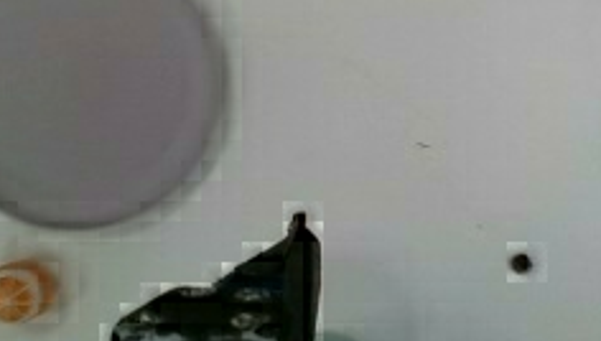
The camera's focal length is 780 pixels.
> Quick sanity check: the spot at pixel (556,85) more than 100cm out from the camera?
No
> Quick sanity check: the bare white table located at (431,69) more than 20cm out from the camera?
Yes
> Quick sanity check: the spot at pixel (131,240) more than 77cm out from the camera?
No
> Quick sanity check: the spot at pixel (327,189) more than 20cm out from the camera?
Yes
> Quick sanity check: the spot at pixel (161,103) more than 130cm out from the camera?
No
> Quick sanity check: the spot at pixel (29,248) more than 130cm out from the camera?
No
